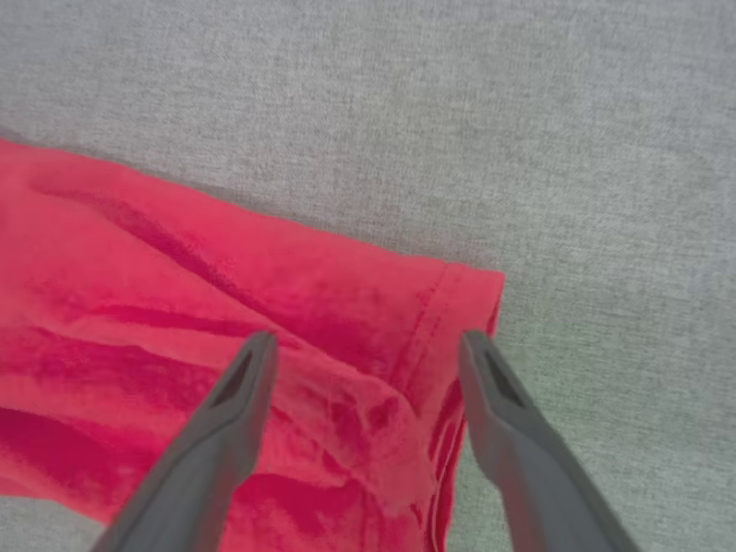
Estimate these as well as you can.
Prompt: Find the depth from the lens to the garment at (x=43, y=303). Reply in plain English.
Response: I'd say 139 mm.

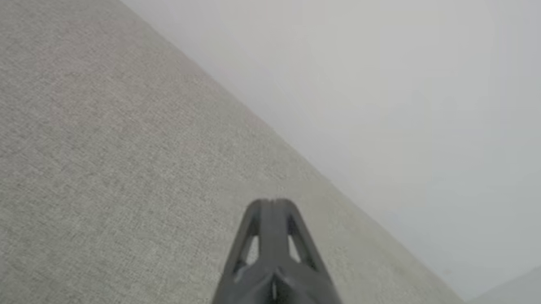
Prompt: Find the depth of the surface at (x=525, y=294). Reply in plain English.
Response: I'd say 804 mm.

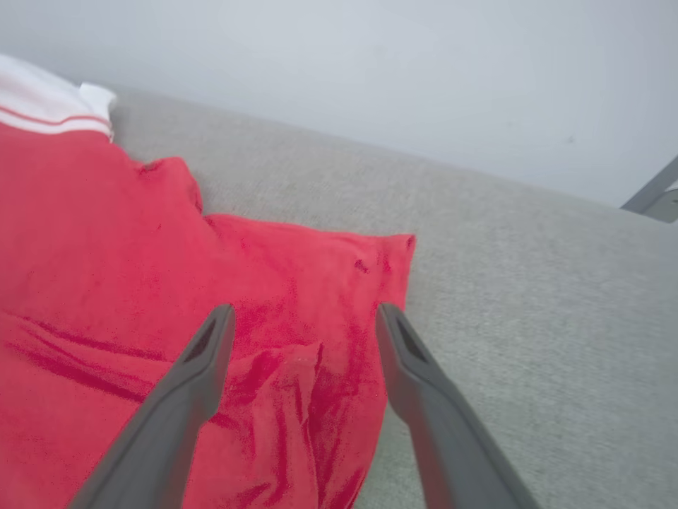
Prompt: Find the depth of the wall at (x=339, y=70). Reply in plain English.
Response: I'd say 416 mm.

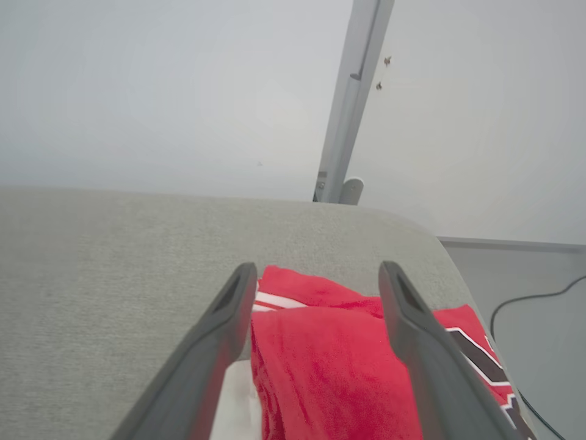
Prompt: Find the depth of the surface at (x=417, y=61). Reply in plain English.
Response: I'd say 540 mm.

